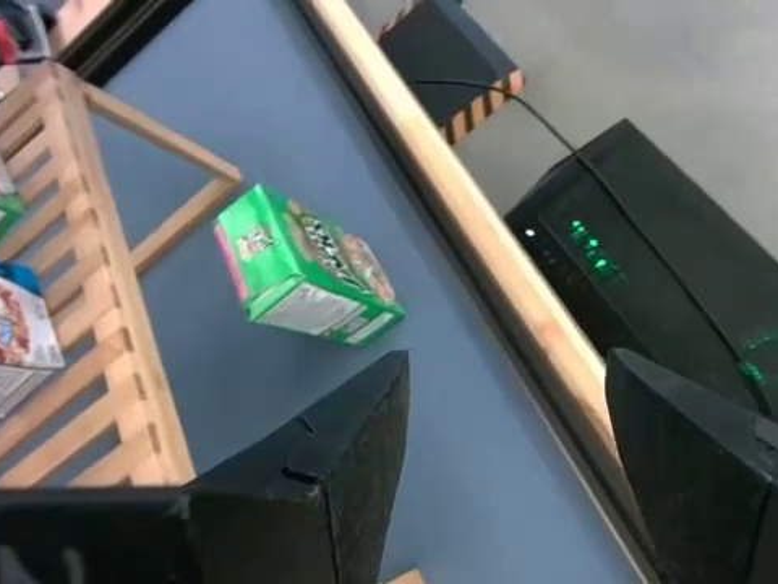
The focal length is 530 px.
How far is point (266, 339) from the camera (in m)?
0.439
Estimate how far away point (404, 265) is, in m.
0.411
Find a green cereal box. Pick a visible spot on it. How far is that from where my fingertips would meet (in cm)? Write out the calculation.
Where the fingertips would meet: at (518, 384), depth: about 10.9 cm
Green cereal box: at (313, 284), depth: about 30.0 cm
Forward = object depth - fingertip depth = 30.0 - 10.9 = 19.1 cm
Right of the fingertips: about -9.7 cm
Down from the fingertips: about -2.4 cm
Total distance = sqrt(forward^2 + right^2 + down^2) = sqrt(19.1^2 + (-9.7)^2 + (-2.4)^2) = 21.6 cm
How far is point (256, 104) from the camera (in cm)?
51.1
